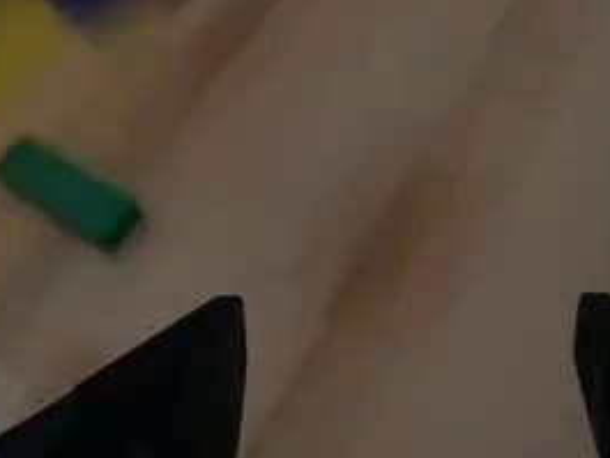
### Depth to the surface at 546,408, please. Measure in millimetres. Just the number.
287

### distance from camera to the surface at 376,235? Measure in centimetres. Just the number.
33.0

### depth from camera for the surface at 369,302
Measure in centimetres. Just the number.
31.7

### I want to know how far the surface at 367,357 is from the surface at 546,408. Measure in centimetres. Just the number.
7.3

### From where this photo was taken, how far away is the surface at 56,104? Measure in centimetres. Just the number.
39.0

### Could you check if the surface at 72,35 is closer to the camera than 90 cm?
Yes

